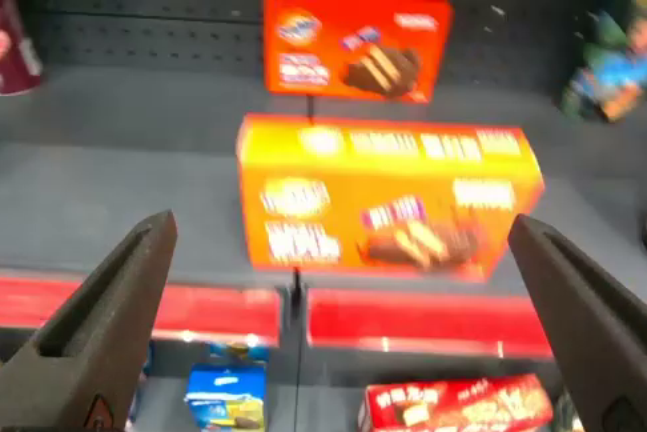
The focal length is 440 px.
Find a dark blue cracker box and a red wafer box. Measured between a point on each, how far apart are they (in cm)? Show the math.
Dark blue cracker box: at (226, 388), depth ~ 56.4 cm
Red wafer box: at (421, 418), depth ~ 56.9 cm
Gap in the image plane ~ 25.6 cm
Depth gap = 56.9 - 56.4 = 0.5 cm
Straight-line distance = sqrt(gap in the image plane**2 + depth gap**2) = sqrt(25.6**2 + 0.5**2) = 25.6 cm
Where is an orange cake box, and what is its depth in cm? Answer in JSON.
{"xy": [377, 195], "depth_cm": 27.5}
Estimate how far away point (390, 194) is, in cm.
27.3
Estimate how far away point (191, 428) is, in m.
0.65
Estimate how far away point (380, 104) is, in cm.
49.4
